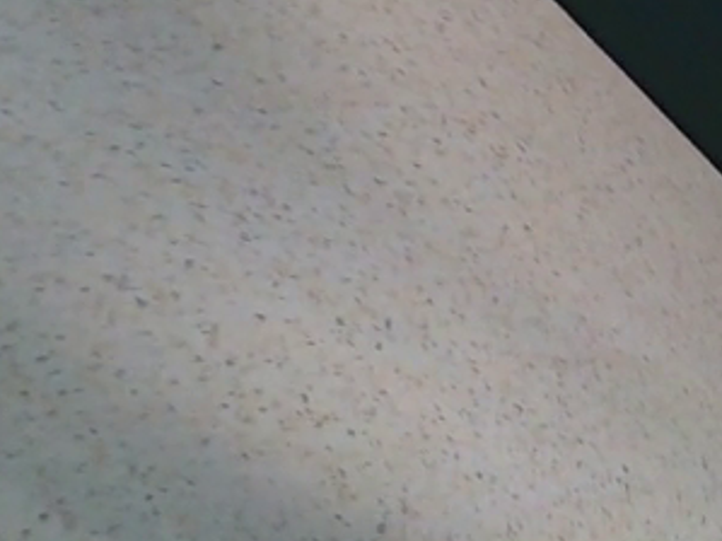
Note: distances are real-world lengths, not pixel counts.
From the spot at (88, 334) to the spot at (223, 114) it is eleven centimetres.
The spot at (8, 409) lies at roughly thirty centimetres from the camera.
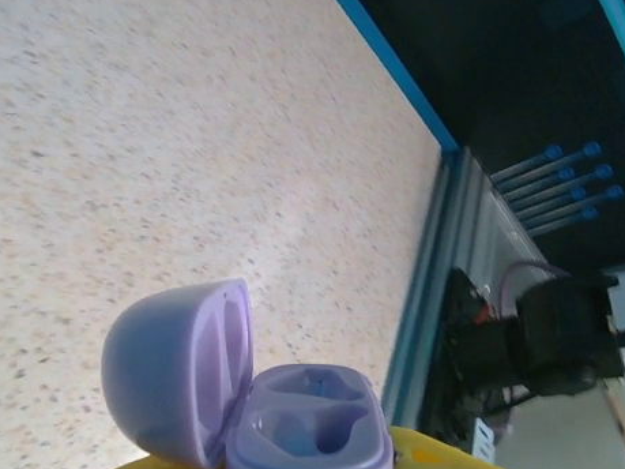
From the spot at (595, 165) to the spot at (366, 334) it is forty-three centimetres.
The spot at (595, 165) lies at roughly sixty-seven centimetres from the camera.
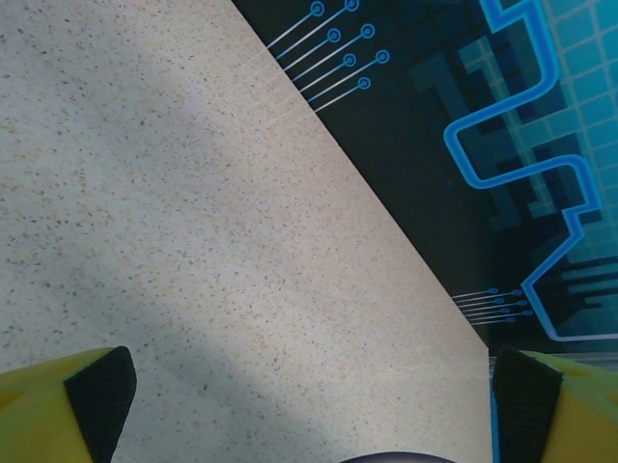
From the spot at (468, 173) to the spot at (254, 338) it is forty-one centimetres.
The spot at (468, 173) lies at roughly fifty-seven centimetres from the camera.
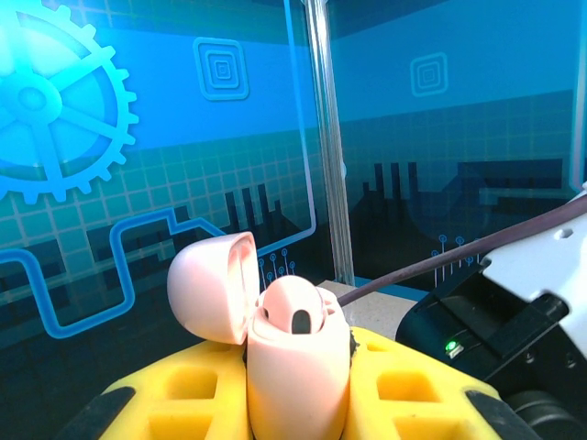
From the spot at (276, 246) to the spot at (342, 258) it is twenty-two centimetres.
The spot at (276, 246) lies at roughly eighty-three centimetres from the camera.
